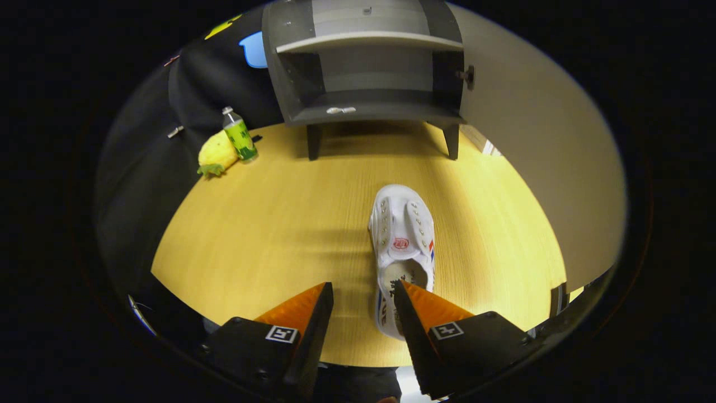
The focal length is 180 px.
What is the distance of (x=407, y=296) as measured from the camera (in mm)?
116

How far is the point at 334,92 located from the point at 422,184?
1.318 ft

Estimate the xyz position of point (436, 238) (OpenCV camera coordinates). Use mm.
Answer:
(110, 51, 254)

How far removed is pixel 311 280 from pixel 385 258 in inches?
4.60

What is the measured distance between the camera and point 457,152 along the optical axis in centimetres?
35.4

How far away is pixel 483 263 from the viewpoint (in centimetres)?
21.7

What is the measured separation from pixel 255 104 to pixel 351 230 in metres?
0.739

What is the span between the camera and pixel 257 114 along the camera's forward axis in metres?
0.590

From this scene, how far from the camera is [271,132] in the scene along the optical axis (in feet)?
1.893

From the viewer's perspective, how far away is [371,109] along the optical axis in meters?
0.292

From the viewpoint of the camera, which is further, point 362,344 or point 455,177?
point 455,177

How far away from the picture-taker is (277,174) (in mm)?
391

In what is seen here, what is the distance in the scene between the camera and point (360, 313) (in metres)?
0.197

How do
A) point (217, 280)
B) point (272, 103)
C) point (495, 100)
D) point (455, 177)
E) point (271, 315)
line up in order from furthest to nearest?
point (272, 103), point (455, 177), point (217, 280), point (495, 100), point (271, 315)

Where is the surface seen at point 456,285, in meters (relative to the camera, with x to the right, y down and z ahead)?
(0.127, 0.118, 0.204)

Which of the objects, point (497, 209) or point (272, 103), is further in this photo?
point (272, 103)

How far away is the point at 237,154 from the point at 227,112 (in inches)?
6.13

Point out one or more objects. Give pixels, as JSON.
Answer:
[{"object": "shoe cabinet", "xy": [369, 61]}]
